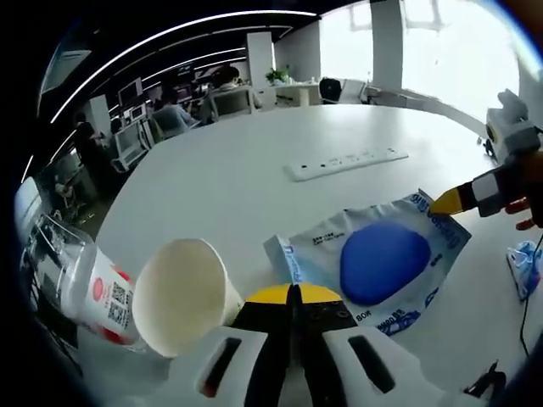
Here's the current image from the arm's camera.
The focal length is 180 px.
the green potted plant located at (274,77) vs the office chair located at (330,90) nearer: the office chair
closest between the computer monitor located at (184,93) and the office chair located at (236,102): the office chair
